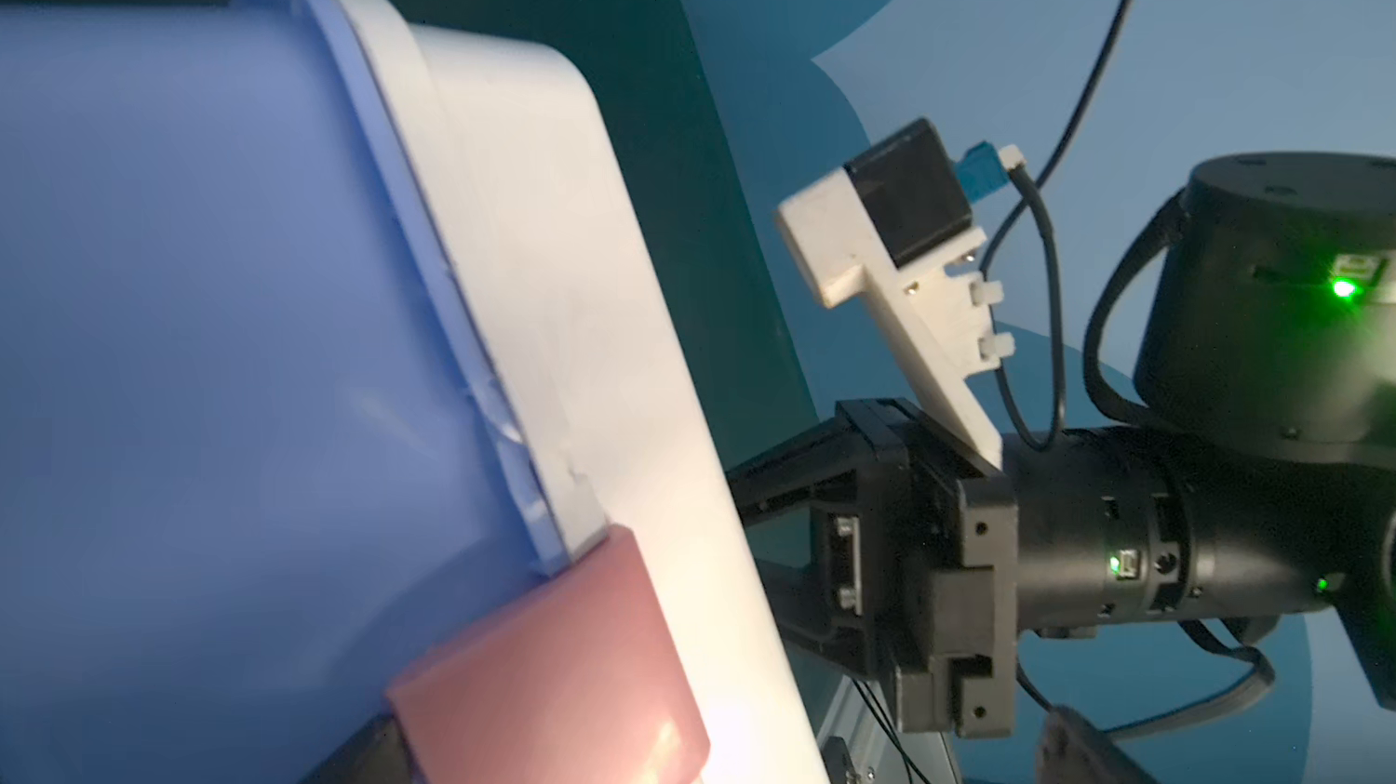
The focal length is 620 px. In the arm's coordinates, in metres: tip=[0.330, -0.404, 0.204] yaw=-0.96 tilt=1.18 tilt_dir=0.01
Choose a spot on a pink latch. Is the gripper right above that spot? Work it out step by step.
Pink latch: pixel (549, 709)
Spot straight below the gripper: (627, 711)
Gap right in the picture ≈ -0.014 m
Gap up in the picture ≈ 0.000 m
Picture right, in the arm's axes = (cos(yaw), sin(yaw)) = (cos(-0.96), sin(-0.96)) = (0.574, -0.819)
Picture up, in the arm's axes = (-sin(yaw), cos(yaw)) = (0.819, 0.574)
Move = gap right × picture right + gap up × picture up = -0.014 × (0.574, -0.819) + 0.000 × (0.819, 0.574) = (-0.008, 0.011) m
Target = tip + move = (0.330, -0.404) + (-0.008, 0.011) = (0.322, -0.393) m
Length of the move = √((-0.008)² + 0.011²) = 0.014 m
Lined up (within 0.02 m)? 0.014 < 0.02, so yes
